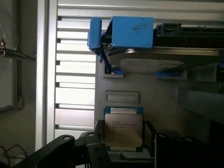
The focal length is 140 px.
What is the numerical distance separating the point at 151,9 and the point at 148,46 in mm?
197

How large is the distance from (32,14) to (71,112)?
3.704 feet

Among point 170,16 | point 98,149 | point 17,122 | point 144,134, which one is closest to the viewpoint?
point 98,149

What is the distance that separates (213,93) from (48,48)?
260mm

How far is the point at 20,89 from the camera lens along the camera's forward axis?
43.22 inches

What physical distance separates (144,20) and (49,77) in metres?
0.217

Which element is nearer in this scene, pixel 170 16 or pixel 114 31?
pixel 114 31

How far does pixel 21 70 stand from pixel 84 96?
108.1 centimetres

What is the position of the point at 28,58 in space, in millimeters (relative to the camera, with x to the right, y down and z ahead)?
(-335, -109, 549)

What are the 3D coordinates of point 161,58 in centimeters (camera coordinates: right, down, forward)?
(4.1, -2.2, 11.4)

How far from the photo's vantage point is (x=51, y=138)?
0.258 m

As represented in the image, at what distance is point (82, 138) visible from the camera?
10.7 cm

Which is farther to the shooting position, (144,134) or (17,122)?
(17,122)

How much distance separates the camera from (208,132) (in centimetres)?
21.9

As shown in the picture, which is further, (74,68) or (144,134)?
(74,68)

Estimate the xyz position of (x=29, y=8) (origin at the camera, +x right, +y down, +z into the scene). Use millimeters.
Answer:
(-632, -594, 1048)

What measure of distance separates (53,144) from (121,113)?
0.073 metres

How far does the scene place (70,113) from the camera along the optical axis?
10.07 inches

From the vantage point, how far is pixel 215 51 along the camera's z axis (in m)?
0.094

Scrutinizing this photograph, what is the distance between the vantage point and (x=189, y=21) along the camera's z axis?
0.239 m

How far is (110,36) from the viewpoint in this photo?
0.091 metres

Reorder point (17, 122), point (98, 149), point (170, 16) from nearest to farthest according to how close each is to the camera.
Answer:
point (98, 149), point (170, 16), point (17, 122)

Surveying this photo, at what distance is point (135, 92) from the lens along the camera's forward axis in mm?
231
